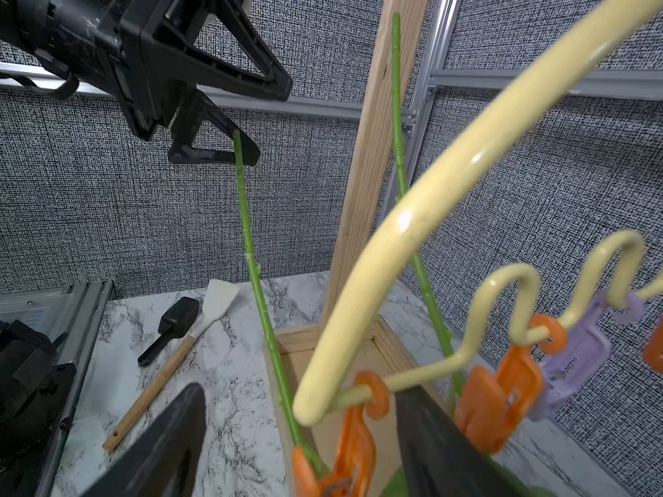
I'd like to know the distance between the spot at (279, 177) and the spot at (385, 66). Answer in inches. The distance is about 14.9 inches.
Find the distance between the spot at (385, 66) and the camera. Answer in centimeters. Depth: 33.8 centimeters.
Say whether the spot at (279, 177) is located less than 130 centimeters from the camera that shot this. yes
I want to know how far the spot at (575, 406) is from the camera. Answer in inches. Depth: 19.6 inches.
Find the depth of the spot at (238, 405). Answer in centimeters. Depth: 42.4 centimeters.
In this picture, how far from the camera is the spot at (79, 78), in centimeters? Roughly 16.7 centimeters.
